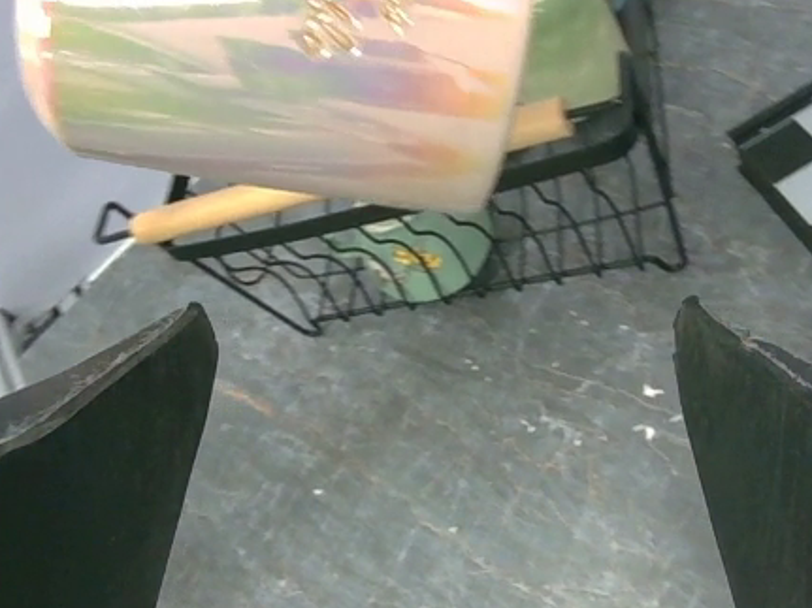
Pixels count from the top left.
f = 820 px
Q1. In the camera image, which one lacks the other on its left side: the light green cup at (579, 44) or the pearly pink mug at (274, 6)?
A1. the pearly pink mug

Q2. Suppose the camera were aimed squarely at the light green cup. Which way, left or right, should it pan to center the pearly pink mug?
A2. left

